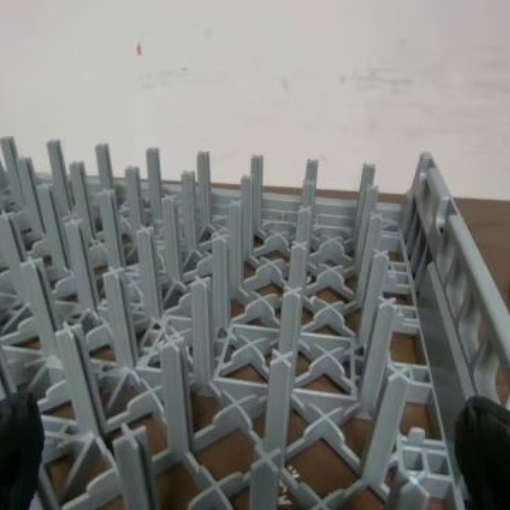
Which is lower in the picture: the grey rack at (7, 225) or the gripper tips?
the gripper tips
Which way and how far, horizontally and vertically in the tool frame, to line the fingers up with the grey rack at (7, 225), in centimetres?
17.3 centimetres left; 5.2 centimetres down
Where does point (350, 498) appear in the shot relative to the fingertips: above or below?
below
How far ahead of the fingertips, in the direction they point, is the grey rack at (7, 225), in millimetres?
230 millimetres
